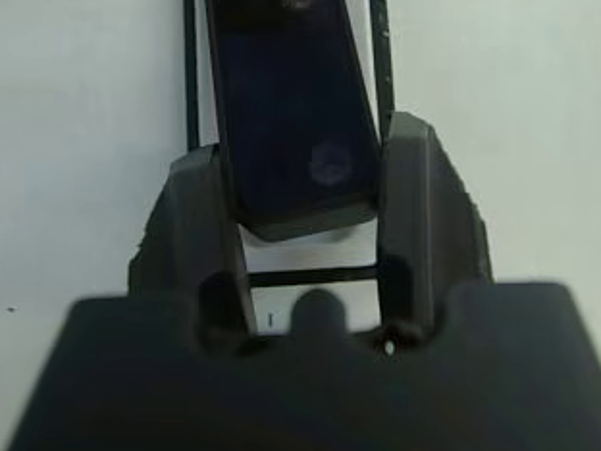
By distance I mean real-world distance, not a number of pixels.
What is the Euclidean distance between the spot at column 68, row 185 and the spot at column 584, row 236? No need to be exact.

Straight line: 14 centimetres.

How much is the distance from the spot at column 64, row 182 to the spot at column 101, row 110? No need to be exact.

Around 2 centimetres.

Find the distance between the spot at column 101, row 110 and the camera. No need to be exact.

Estimated at 15 centimetres.

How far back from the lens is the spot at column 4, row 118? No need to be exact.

About 15 centimetres.

